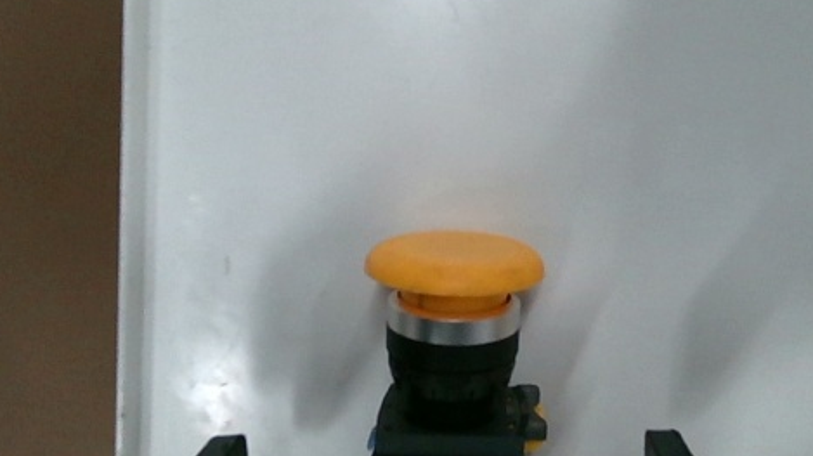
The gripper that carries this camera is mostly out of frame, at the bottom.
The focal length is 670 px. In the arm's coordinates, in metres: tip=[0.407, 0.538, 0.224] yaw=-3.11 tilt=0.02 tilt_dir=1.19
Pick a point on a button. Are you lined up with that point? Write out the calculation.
Button: at (448, 370)
Spot straight below the gripper: (447, 442)
Error right in the image ~ 0.003 m
Error up in the image ~ 0.028 m
Image right, in the arm's axes = (cos(yaw), sin(yaw)) = (cos(-3.11), sin(-3.11)) = (-1.000, -0.032)
Image up, in the arm's axes = (-sin(yaw), cos(yaw)) = (0.032, -1.000)
Move = error right * image right + error up * image up = 0.003 * (-1.000, -0.032) + 0.028 * (0.032, -1.000) = (-0.002, -0.028) m
Goal = tip + move = (0.407, 0.538) + (-0.002, -0.028) = (0.405, 0.510) m
Distance to move = sqrt((-0.002)**2 + (-0.028)**2) = 0.028 m
Lined up (within 0.02 m)? 0.028 >= 0.02, so no
